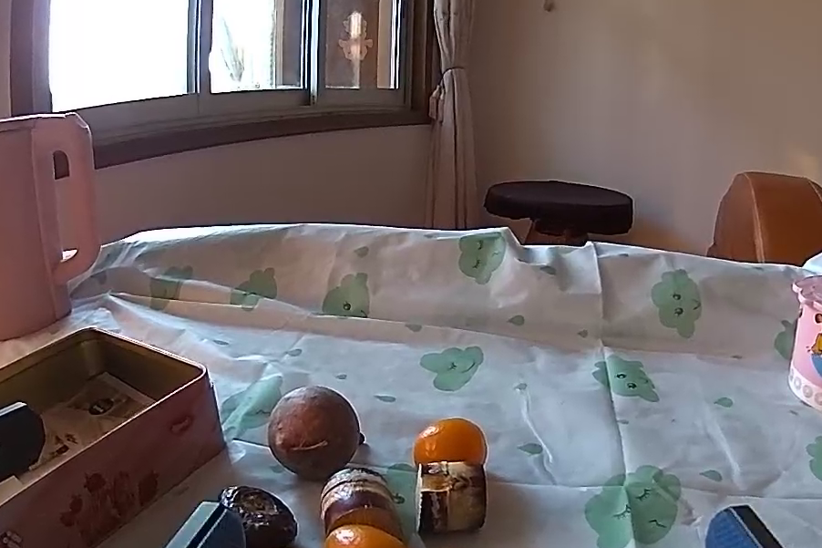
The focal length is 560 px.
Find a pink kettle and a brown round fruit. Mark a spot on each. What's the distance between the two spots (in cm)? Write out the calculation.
Pink kettle: pixel (18, 178), depth ≈ 38.2 cm
Brown round fruit: pixel (312, 425), depth ≈ 26.2 cm
Difference across the image ≈ 40.5 cm
Depth difference = 38.2 − 26.2 = 12.0 cm
Distance = √(difference across the image² + depth difference²) = √(40.5² + 12.0²) = 42.2 cm
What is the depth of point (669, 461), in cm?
29.5
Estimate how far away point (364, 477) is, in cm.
23.7
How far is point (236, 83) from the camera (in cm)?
151.8
